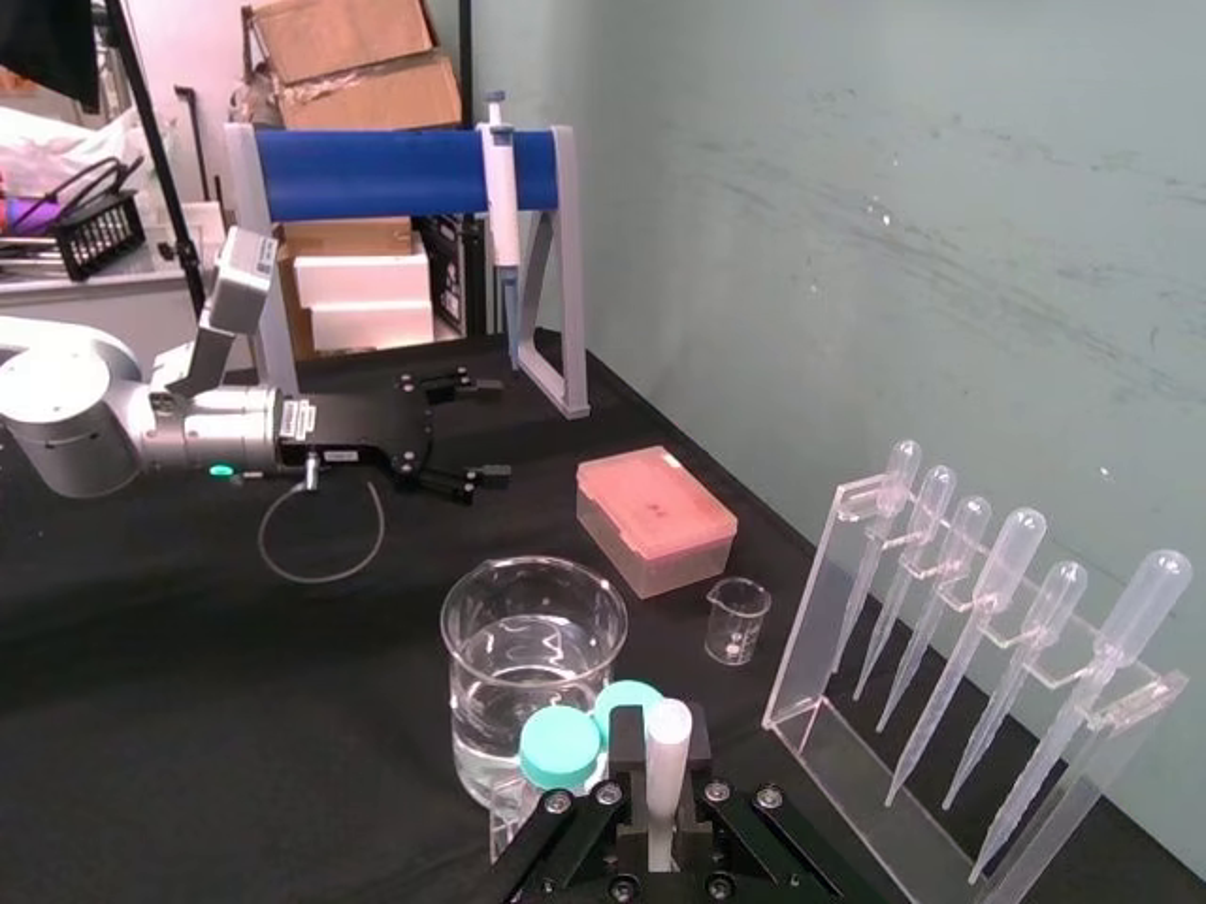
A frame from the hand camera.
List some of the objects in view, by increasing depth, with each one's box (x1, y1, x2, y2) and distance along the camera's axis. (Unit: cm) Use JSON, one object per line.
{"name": "clear plastic pipette", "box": [969, 550, 1193, 883], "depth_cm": 26.0}
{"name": "clear plastic pipette", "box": [942, 561, 1087, 810], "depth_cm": 28.2}
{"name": "clear plastic pipette", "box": [886, 508, 1046, 806], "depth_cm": 29.2}
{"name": "bottle with turquoise cap", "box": [490, 704, 601, 859], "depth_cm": 31.2}
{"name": "clear plastic pipette", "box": [876, 497, 991, 733], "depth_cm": 31.9}
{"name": "bottle with turquoise cap", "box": [594, 680, 663, 753], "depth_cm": 33.7}
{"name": "clear plastic pipette", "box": [854, 465, 957, 701], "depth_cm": 34.0}
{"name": "clear plastic pipette", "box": [831, 441, 921, 672], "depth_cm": 35.5}
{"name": "clear acrylic rack", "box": [763, 441, 1191, 904], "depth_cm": 37.4}
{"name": "glass beaker", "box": [441, 556, 627, 806], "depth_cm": 42.0}
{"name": "small glass beaker", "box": [705, 578, 773, 667], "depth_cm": 52.6}
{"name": "pink lidded plastic box", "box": [577, 446, 737, 599], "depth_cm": 55.8}
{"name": "black basket", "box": [51, 192, 145, 281], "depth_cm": 122.2}
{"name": "cardboard box", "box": [254, 0, 435, 85], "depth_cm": 162.4}
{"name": "cardboard box", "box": [279, 55, 462, 130], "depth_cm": 168.9}
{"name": "white box", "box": [294, 234, 430, 311], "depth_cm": 173.2}
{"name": "cardboard box", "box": [277, 218, 413, 360], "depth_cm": 175.1}
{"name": "white box", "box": [309, 299, 433, 350], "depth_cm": 180.4}

